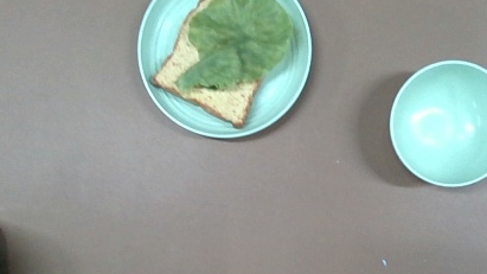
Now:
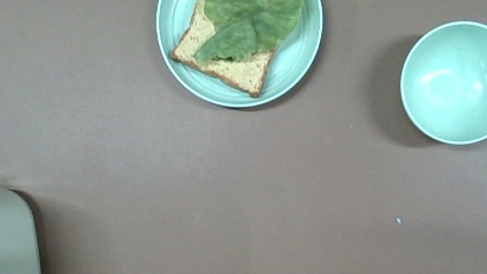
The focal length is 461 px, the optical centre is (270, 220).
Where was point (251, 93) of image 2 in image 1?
[234, 123]
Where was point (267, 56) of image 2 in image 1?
[252, 86]
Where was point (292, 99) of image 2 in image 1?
[277, 131]
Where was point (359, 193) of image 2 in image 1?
[344, 233]
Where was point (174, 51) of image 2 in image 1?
[155, 77]
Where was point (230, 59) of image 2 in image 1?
[213, 88]
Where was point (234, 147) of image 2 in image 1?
[214, 179]
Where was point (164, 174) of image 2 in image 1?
[139, 204]
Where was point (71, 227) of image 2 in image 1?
[37, 255]
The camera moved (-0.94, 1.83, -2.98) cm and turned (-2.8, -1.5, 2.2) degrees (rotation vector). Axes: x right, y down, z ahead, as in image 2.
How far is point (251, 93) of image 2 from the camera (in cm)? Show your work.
Match in image 1: (234, 123)
Lens distortion: small
With the camera's turn undone = (234, 123) rotated by (2.8, 1.5, -2.2) degrees = (242, 101)
Shift in x = 242 - 251 = -9 px, too small to triangulate
Estimated depth ~ 55.2 cm
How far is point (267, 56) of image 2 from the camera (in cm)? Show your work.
Match in image 1: (252, 86)
Lens distortion: small
With the camera's turn undone = (252, 86) rotated by (2.8, 1.5, -2.2) degrees = (258, 62)
Shift in x = 258 - 267 = -9 px, too small to triangulate
Estimated depth ~ 54.6 cm
